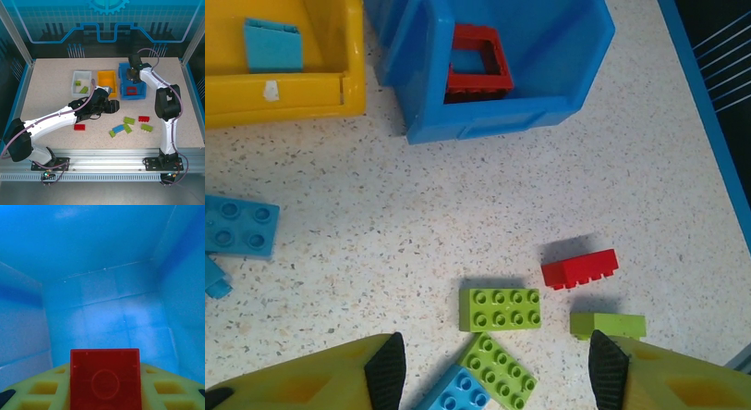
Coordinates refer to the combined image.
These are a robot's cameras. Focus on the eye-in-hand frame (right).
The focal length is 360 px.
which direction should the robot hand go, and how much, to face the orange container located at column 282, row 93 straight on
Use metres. 0.131 m to the left, 0.044 m up
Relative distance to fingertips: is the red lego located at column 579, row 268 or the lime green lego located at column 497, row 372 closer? the lime green lego
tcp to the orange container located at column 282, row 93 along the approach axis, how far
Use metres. approximately 0.155 m
